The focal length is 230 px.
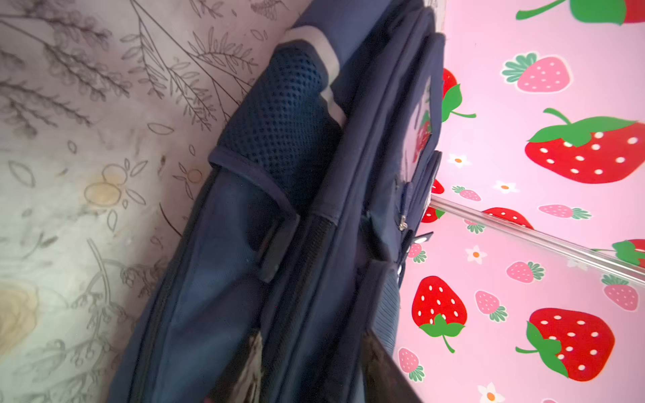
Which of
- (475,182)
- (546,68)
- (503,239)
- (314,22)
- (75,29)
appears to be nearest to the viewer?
(75,29)

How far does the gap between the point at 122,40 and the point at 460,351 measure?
37.74 inches

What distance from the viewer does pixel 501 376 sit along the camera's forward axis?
657 millimetres

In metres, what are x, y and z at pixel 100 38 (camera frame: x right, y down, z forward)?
(-0.081, -0.062, 0.086)

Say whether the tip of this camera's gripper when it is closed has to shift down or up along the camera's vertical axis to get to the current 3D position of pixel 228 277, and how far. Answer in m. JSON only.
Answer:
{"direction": "up", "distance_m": 0.019}

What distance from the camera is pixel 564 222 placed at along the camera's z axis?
2.046ft

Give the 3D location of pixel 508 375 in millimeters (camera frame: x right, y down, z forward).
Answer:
(569, 447, 653)

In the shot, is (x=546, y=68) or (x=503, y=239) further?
(x=503, y=239)

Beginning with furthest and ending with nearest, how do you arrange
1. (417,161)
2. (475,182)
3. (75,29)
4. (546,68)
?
1. (475,182)
2. (546,68)
3. (417,161)
4. (75,29)

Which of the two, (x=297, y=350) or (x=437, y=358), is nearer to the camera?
(x=297, y=350)

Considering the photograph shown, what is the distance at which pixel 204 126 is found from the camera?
126 millimetres

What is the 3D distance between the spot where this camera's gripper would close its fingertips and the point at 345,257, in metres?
0.04

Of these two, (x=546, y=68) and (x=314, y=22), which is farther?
(x=546, y=68)

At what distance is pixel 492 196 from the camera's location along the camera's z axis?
700 millimetres

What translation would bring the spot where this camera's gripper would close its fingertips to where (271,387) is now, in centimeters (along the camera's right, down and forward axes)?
(-1.8, 2.3, 0.6)

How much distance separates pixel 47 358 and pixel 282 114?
0.516 ft

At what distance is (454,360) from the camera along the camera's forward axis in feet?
2.34

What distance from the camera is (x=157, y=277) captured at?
0.442ft

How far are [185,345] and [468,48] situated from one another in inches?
21.53

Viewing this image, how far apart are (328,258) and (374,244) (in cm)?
5.4

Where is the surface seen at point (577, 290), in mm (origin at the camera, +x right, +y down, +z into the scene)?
(777, 217, 661)

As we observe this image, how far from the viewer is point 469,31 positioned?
0.37 metres

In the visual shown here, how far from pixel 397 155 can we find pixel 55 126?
6.25 inches

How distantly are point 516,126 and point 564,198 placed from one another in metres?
0.26

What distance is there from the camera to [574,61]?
1.111ft

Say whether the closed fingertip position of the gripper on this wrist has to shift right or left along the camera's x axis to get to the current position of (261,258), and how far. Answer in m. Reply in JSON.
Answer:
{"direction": "left", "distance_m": 0.027}

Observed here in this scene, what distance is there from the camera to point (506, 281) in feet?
2.40
